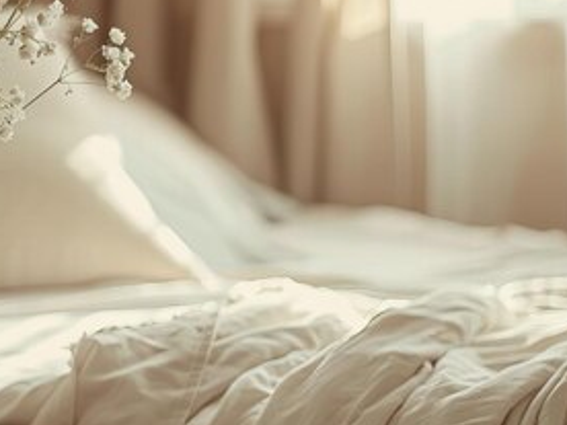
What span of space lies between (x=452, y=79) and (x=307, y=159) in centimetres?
36

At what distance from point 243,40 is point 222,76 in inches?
3.4

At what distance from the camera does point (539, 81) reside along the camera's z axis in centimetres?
325

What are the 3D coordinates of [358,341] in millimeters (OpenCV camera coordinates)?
(66, 114, 1535)

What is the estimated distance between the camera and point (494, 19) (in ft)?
10.6

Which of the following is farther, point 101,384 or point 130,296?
point 130,296

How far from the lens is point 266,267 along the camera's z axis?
100.0 inches

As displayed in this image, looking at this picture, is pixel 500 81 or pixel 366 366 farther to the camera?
pixel 500 81

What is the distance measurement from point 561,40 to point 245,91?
0.64 metres

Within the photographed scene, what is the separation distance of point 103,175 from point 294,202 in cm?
94

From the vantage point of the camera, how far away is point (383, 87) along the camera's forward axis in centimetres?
340

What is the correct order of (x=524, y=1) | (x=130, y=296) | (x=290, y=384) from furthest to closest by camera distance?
(x=524, y=1) → (x=130, y=296) → (x=290, y=384)

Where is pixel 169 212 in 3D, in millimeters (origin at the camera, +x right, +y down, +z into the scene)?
(-172, 0, 2605)

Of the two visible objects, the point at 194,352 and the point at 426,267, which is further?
the point at 426,267

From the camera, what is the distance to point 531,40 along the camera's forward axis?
3243 mm

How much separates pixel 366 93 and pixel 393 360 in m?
1.94

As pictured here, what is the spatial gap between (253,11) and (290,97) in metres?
0.19

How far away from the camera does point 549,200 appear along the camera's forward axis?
3295 millimetres

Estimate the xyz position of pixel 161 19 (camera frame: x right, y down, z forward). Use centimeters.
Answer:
(-25, -40, 357)

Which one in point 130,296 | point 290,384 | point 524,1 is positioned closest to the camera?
point 290,384

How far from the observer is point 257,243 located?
2.72 m

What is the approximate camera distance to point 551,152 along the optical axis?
10.8 feet

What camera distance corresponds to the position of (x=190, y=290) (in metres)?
2.27
